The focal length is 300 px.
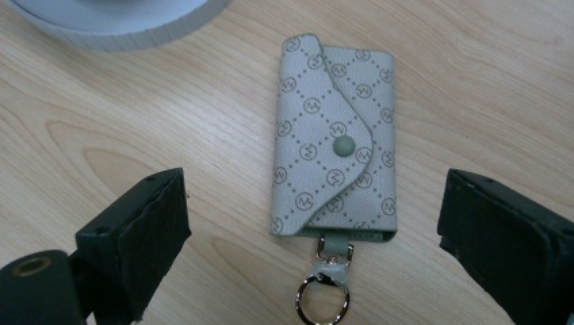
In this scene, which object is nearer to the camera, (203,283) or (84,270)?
(84,270)

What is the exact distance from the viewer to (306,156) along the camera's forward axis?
0.144 meters

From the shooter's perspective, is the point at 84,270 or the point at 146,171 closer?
the point at 84,270

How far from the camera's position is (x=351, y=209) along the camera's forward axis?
0.143m

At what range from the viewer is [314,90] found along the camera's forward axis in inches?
5.93

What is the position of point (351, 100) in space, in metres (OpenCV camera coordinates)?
(0.034, -0.032, 0.156)

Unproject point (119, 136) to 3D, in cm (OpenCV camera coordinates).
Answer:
(-9.6, -1.5, 16.9)

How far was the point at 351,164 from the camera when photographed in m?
0.142

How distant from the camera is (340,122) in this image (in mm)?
147

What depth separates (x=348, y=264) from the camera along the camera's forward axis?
151 mm

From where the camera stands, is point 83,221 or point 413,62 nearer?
point 83,221

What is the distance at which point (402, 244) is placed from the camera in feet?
0.525

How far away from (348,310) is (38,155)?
0.191 metres

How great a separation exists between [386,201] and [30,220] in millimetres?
187

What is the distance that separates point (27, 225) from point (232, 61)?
0.473 ft

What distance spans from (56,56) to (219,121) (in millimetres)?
110

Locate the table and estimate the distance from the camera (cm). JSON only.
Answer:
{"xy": [474, 81], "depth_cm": 18.3}

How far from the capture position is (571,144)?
6.93 inches

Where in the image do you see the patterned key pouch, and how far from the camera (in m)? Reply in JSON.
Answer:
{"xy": [332, 138], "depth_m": 0.145}
